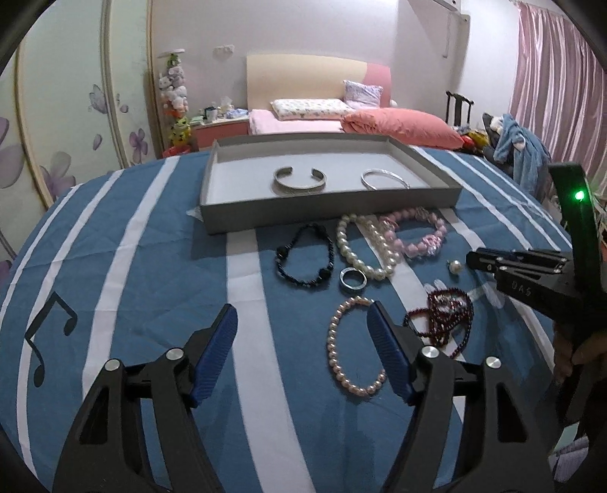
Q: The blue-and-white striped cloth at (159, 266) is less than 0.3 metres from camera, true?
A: yes
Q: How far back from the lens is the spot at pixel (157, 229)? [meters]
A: 0.223 metres
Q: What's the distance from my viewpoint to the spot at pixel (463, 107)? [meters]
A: 1.981 metres
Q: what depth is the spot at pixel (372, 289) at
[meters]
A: 0.180 metres
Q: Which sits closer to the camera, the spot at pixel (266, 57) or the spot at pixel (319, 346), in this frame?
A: the spot at pixel (319, 346)
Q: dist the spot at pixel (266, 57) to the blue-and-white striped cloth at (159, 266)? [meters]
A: 2.219 metres
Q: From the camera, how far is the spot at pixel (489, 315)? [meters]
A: 0.157 metres
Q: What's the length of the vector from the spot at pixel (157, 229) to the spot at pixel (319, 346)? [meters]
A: 0.207 metres
